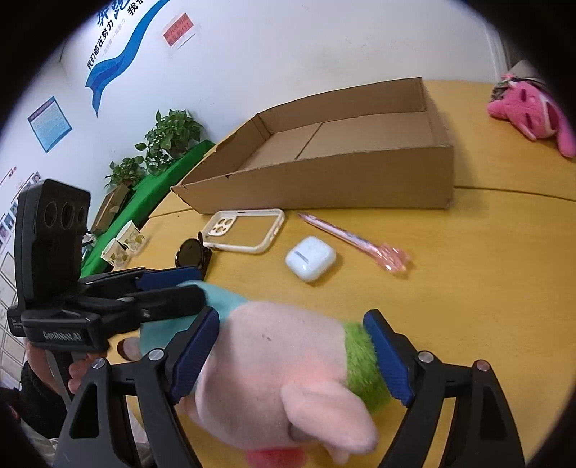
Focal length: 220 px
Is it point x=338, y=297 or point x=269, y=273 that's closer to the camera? Point x=338, y=297, I think.
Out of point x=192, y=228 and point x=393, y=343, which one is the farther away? That would be point x=192, y=228.
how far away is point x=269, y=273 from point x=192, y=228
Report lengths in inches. That's roughly 9.8 inches.
